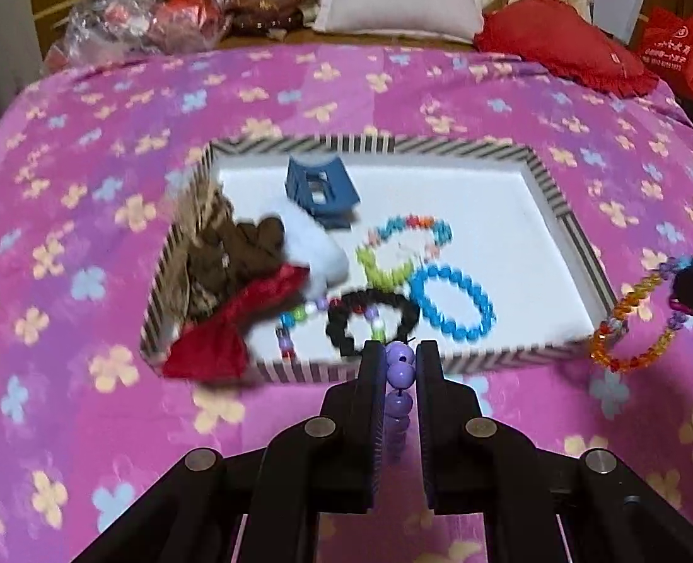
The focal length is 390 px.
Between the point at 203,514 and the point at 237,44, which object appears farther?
the point at 237,44

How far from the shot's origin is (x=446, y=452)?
70 millimetres

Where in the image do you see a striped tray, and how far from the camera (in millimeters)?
[376, 142], 352 millimeters

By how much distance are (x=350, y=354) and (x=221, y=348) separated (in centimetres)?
8.6

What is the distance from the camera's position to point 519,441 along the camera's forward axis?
0.216 ft

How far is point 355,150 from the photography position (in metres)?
0.357

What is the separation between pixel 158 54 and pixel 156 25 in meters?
0.104

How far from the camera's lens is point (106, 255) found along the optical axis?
0.997 ft

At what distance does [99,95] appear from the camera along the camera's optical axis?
0.512 m

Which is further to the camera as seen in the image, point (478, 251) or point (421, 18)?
point (421, 18)

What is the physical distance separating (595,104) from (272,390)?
2.195ft

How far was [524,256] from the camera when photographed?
1.003 feet

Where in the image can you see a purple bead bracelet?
(400, 400)

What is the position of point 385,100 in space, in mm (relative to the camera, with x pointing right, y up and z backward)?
(43, 222, -439)

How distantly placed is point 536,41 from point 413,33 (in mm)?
279

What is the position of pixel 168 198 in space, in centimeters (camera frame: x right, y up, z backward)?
(-17.7, 7.7, -34.8)

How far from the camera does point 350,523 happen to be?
19.0 cm

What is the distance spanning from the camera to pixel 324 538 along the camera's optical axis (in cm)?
18.4

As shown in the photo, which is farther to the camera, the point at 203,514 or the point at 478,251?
the point at 478,251
